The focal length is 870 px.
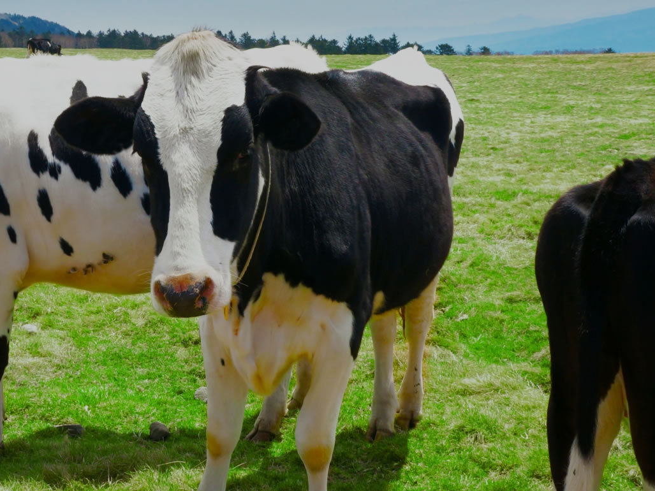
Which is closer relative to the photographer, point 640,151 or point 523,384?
point 523,384

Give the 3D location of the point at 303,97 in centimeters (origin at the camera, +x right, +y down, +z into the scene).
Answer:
(-12, -74, 434)

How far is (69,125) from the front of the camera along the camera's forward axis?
379 centimetres

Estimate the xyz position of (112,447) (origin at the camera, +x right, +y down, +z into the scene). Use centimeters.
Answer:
(-145, 137, 577)

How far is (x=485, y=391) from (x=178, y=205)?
13.6ft

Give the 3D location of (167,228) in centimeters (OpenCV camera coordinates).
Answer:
(-63, -7, 338)

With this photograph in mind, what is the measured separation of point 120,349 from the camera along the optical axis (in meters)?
7.77

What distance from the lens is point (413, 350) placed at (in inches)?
248

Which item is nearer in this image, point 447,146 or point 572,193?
point 572,193

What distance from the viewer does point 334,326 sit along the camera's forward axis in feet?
13.6

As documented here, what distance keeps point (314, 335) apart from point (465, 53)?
56.1 m

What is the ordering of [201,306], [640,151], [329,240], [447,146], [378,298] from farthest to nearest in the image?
[640,151]
[447,146]
[378,298]
[329,240]
[201,306]

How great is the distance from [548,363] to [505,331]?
71cm

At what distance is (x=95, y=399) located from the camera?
6.67m

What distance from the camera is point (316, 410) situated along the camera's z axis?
4.31m

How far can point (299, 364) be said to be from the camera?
16.1 ft

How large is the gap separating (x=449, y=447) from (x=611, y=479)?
105 centimetres

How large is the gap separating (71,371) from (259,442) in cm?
223

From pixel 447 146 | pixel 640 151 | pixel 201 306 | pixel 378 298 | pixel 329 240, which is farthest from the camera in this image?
pixel 640 151

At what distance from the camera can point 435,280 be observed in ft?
20.2

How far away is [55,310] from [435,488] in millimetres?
4827

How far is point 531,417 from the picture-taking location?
6.29 m

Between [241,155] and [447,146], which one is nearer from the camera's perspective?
[241,155]
